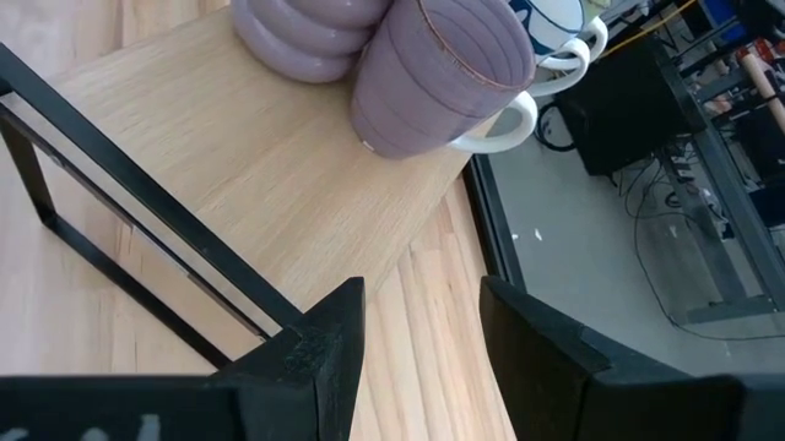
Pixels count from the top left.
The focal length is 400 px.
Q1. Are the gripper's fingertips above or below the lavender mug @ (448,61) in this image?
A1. below

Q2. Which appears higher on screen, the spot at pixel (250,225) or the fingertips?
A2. the spot at pixel (250,225)

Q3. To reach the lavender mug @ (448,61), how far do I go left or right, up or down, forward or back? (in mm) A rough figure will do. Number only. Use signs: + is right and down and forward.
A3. 18, -62, 115

